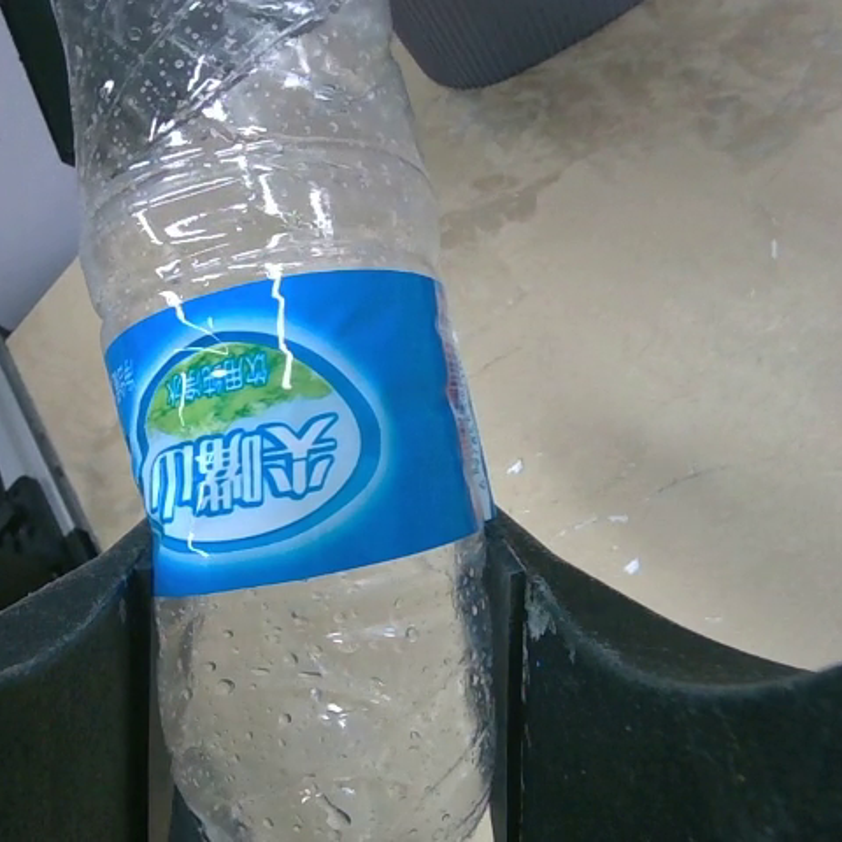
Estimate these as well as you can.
From where the picture was taken, the white bottle is about 10.8 centimeters away.
The camera is separated from the blue-green label by 10.1 centimeters.
From the image, the width of the blue-green label is estimated at 4.9 centimeters.
